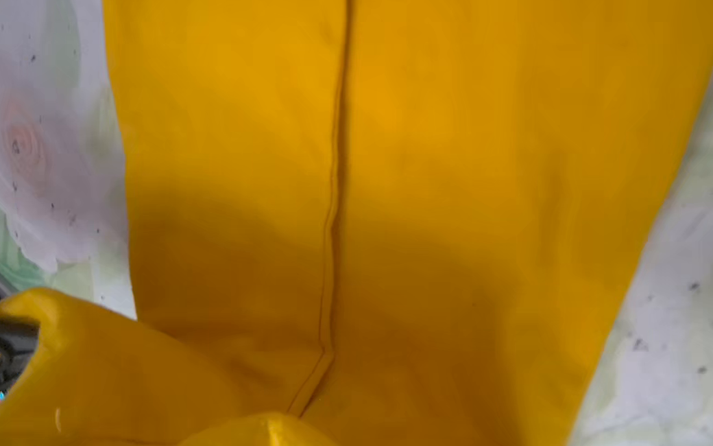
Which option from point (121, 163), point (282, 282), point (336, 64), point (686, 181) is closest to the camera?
point (686, 181)

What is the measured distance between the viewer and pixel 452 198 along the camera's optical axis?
0.486ft

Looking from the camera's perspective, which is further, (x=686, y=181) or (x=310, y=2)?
(x=310, y=2)

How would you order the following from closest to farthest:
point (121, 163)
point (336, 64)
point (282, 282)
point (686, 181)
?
point (686, 181) < point (336, 64) < point (282, 282) < point (121, 163)

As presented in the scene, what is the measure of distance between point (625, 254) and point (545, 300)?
0.081ft

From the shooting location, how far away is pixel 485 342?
15.1cm

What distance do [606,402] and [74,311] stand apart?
0.591ft

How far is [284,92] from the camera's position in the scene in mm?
166

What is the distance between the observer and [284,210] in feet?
0.575

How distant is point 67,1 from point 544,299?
23.4cm

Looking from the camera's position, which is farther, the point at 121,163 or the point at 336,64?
the point at 121,163

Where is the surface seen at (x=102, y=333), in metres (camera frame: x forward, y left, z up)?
(0.155, 0.088, -0.036)

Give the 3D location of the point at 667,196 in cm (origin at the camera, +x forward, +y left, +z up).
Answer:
(12.7, -8.3, 0.6)

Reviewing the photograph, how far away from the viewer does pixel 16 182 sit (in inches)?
10.69

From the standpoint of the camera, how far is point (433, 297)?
15.7cm

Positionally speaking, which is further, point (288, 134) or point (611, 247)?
point (288, 134)

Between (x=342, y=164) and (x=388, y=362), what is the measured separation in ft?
0.229

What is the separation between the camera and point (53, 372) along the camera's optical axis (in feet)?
0.458

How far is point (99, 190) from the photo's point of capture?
23.8cm

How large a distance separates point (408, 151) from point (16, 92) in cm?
22.6

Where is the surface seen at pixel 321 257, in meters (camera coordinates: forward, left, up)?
(0.172, 0.013, -0.013)

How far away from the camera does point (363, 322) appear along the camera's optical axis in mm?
170

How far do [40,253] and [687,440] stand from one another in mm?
328
